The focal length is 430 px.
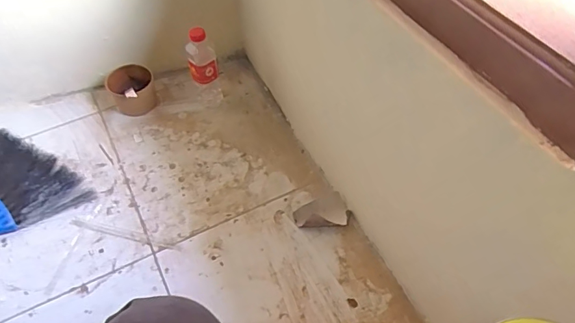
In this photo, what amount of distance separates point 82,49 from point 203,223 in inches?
19.39

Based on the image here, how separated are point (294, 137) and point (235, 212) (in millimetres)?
221

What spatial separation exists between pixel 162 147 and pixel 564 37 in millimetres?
728

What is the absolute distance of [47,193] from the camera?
0.797 metres

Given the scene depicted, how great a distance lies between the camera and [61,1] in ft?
2.625

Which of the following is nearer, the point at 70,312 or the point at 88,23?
the point at 70,312

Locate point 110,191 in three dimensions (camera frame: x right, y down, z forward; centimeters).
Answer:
(-35.0, 5.9, 82.8)

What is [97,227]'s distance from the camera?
0.785m

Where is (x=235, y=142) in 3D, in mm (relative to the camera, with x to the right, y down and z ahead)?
(-113, -40, 922)

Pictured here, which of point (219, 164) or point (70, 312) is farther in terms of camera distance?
point (219, 164)

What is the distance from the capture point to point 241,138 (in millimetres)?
929

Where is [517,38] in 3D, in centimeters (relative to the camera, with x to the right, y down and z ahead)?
(19.5, -10.5, 37.6)

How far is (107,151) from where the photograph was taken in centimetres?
88.4

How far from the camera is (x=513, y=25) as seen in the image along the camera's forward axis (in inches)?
14.82

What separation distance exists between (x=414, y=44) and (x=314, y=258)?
1.381ft

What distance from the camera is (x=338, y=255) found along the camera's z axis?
2.498 feet

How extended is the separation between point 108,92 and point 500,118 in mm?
838

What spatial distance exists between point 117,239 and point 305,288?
1.143ft

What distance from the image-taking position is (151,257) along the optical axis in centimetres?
74.9

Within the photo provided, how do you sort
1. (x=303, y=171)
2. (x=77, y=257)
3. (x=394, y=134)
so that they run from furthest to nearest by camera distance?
(x=303, y=171), (x=77, y=257), (x=394, y=134)

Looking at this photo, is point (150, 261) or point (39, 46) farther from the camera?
point (39, 46)

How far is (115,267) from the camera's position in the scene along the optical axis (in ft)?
2.418

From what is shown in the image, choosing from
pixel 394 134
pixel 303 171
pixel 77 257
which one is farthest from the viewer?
pixel 303 171
